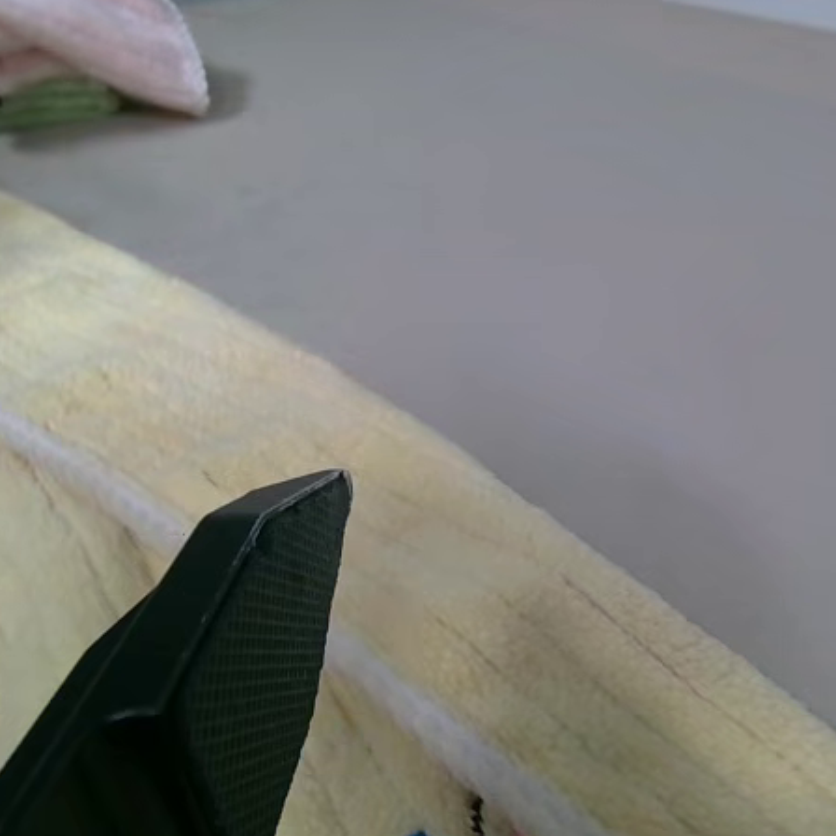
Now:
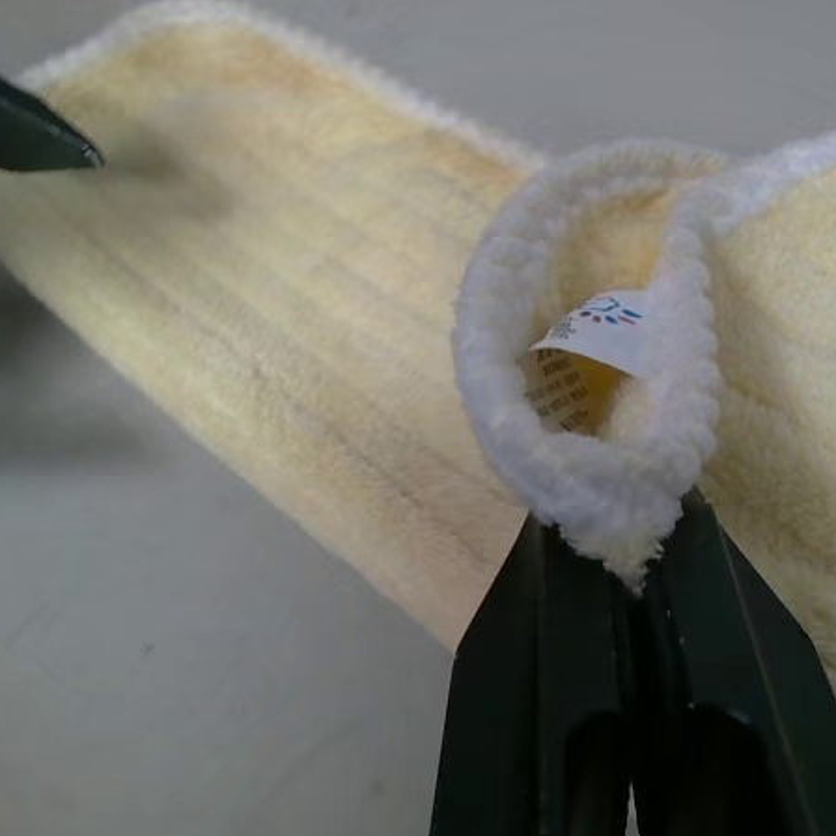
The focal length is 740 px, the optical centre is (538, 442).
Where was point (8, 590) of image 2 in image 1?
out of view
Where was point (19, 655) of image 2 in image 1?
out of view
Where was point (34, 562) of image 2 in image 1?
out of view
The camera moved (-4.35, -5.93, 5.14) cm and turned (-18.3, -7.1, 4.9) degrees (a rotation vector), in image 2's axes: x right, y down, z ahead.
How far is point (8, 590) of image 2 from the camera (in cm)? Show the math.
Match in image 1: out of view, so can't triangulate
Depth ~ 17.1 cm
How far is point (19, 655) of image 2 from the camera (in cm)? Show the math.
Match in image 1: out of view, so can't triangulate
Depth ~ 16.2 cm
